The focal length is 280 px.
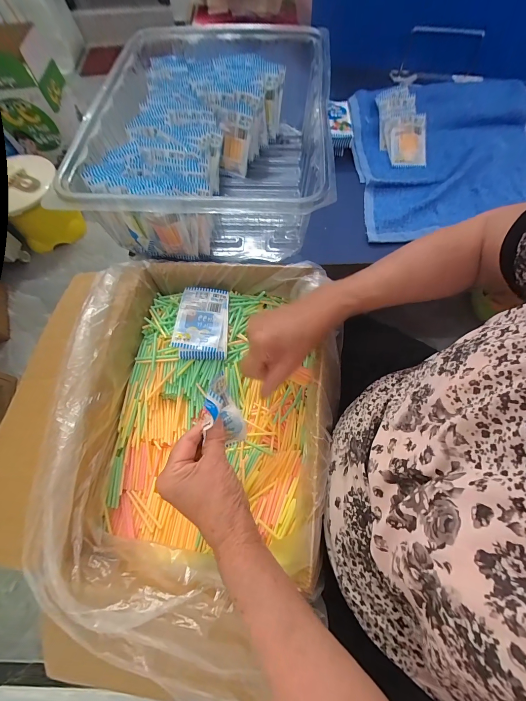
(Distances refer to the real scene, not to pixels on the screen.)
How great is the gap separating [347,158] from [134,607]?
2.460 feet

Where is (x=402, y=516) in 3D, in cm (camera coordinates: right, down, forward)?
(11.2, 13.3, 21.5)

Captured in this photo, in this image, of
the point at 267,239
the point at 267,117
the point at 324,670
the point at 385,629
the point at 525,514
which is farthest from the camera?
the point at 267,117

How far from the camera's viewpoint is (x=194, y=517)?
0.817ft

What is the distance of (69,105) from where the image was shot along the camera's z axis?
1.523 metres

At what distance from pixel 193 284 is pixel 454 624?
0.456 meters

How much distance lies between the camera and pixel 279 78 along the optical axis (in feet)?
1.852

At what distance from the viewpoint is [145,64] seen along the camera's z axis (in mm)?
578

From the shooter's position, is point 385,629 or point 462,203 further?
point 462,203

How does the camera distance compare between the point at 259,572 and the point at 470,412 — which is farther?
the point at 259,572

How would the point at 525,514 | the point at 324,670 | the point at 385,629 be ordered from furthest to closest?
the point at 385,629 > the point at 324,670 > the point at 525,514

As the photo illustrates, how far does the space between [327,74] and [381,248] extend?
1.006 feet

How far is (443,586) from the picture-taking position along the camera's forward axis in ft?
0.536

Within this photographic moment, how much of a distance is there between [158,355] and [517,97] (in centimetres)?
84.4

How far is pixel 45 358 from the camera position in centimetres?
40.1

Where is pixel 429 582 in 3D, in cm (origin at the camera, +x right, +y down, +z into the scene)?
(10.8, 15.2, 17.4)

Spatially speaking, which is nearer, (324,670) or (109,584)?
(324,670)

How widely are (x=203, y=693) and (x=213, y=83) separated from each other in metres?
0.823

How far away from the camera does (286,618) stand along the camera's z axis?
0.679 ft

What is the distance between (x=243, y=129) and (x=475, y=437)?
1.980 ft

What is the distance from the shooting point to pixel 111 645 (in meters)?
0.241

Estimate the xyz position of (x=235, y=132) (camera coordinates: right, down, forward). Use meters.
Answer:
(-0.048, -0.394, 0.541)

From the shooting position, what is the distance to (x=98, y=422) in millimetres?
333
